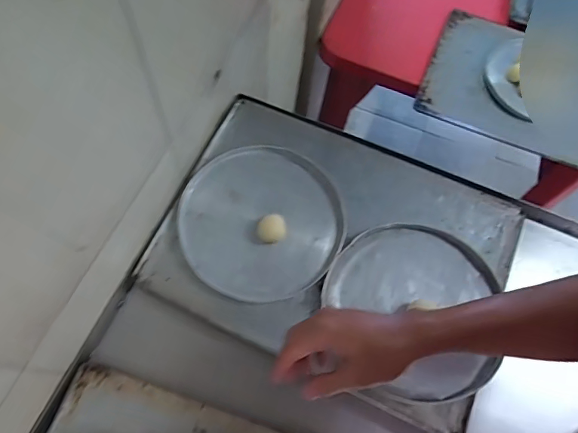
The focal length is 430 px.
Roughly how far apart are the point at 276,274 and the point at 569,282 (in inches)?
12.66

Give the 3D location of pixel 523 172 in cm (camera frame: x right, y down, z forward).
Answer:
(90.9, -17.0, 172.1)

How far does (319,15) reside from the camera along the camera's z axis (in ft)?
3.150

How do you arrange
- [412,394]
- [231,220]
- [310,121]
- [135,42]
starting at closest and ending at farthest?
[135,42] → [412,394] → [231,220] → [310,121]

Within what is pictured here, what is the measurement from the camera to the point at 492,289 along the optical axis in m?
0.572

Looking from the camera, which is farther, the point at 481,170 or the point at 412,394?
the point at 481,170

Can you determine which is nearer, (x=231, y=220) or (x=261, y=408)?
(x=261, y=408)

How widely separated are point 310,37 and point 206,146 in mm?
512

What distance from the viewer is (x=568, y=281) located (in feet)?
1.401

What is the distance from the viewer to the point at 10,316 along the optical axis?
363 millimetres

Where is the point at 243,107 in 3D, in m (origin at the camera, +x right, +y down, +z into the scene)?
(-0.071, -0.170, 0.663)

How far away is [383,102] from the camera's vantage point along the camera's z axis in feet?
5.584

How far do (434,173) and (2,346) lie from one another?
569 mm

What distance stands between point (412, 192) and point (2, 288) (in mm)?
512

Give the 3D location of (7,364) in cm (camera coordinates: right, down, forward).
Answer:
(-26.6, 14.0, 38.4)

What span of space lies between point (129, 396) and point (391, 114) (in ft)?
4.927

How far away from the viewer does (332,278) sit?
1.884 ft

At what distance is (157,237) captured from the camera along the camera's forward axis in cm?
58.0

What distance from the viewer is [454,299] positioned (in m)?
0.571

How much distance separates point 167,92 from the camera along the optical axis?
476mm

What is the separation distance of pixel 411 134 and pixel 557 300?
1.414 metres

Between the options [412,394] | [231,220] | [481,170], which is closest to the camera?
[412,394]

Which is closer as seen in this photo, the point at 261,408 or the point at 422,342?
the point at 422,342
